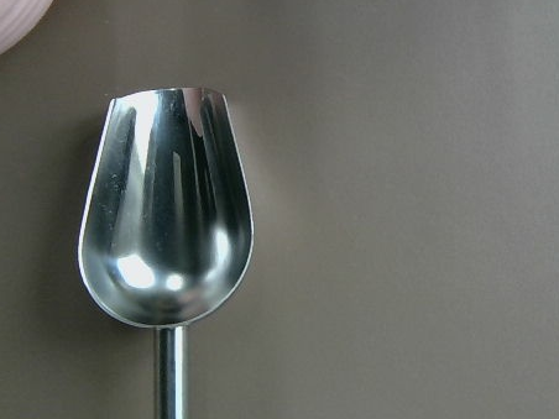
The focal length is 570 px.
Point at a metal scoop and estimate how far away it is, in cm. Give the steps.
Pixel: (167, 229)
Opposite edges: (80, 264), (230, 294)
Apparent size = sqrt((230 - 80)^2 + (294 - 264)^2) = 153 px
True size ≈ 8.5 cm
Depth = focal length * true size / apparent size = 570 * 8.5 / 153 = 31.7 cm
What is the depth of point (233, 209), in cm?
33.8
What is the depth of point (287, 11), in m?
0.371
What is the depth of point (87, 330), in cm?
35.5
